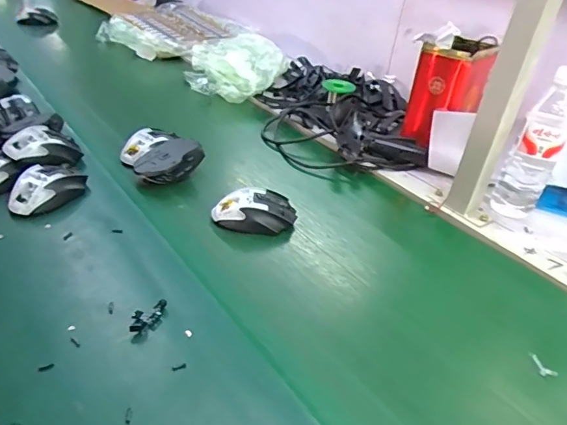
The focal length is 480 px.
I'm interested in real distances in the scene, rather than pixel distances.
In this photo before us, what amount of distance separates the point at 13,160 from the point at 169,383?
0.433 metres

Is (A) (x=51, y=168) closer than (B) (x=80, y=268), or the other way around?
(B) (x=80, y=268)

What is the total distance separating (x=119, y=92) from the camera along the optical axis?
1.268 metres

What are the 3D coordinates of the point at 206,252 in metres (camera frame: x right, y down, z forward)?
(-0.099, 0.051, 0.609)

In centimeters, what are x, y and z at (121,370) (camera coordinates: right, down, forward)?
(-15.6, 15.2, 45.1)

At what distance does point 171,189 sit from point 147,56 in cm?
63.4

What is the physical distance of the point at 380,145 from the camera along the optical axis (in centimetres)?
84.3

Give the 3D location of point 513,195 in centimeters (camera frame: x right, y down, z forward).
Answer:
(35.5, -2.6, 76.1)

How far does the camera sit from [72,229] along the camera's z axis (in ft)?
2.014

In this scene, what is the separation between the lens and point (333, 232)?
711 millimetres

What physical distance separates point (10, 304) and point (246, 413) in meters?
0.279

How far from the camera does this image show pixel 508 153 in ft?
2.456

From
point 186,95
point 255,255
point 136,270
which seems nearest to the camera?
point 136,270

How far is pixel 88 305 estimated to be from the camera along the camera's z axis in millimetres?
509

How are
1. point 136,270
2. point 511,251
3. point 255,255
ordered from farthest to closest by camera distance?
point 511,251 → point 255,255 → point 136,270

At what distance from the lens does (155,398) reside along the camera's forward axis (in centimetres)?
43.3

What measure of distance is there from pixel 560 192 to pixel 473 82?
24.0 centimetres

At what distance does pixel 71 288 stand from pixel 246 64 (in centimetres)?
68.4

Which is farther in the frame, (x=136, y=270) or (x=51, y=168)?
(x=51, y=168)

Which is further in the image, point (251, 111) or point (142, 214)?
point (251, 111)

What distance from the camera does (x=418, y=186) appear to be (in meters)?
0.829

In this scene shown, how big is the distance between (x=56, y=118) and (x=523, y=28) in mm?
713

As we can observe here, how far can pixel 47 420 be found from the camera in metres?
0.398
